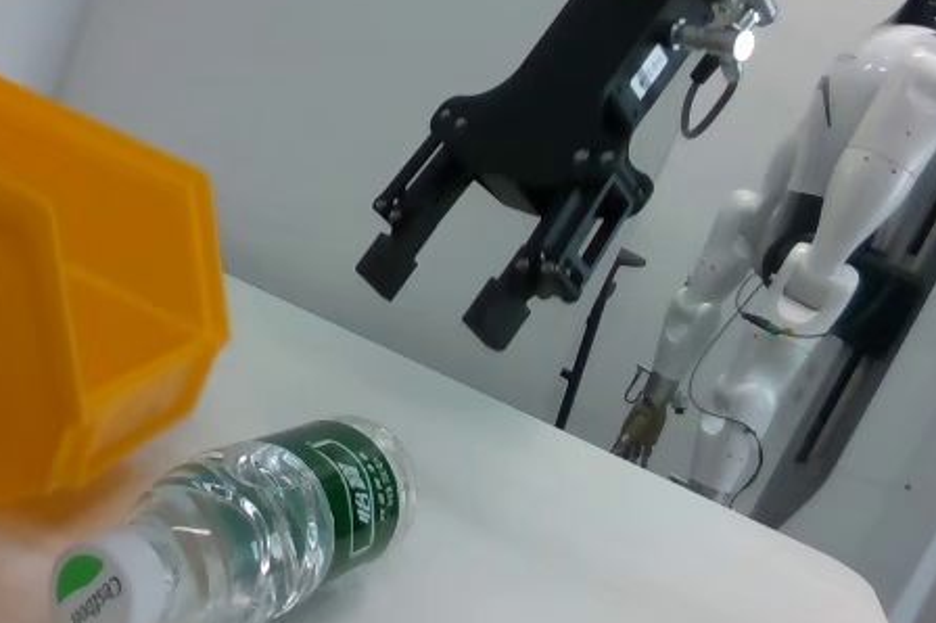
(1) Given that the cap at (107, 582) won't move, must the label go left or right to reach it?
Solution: left
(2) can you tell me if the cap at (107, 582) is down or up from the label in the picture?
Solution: down
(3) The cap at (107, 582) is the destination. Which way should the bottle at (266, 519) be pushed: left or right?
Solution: left
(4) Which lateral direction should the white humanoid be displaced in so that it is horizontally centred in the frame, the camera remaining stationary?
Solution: left
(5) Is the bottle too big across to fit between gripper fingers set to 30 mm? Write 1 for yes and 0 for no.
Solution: 1
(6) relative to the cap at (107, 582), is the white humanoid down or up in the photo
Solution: up
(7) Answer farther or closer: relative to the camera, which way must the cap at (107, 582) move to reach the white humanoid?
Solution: farther
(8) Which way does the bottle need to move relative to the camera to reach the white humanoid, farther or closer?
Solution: farther
